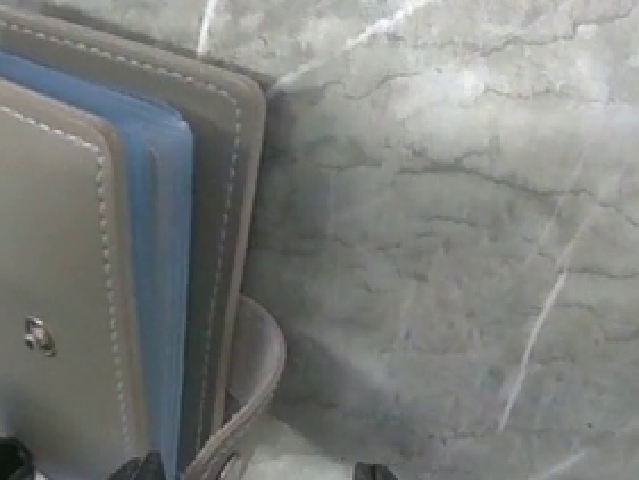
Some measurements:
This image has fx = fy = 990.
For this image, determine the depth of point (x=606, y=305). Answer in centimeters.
Around 16 cm.

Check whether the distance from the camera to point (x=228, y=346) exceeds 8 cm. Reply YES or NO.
YES

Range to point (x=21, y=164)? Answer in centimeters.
Somewhere near 17 cm.

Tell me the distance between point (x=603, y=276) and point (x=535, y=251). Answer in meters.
Best guess: 0.01 m.

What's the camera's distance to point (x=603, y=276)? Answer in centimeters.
Estimated at 15 cm.

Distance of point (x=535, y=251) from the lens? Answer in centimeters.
That's 16 cm.

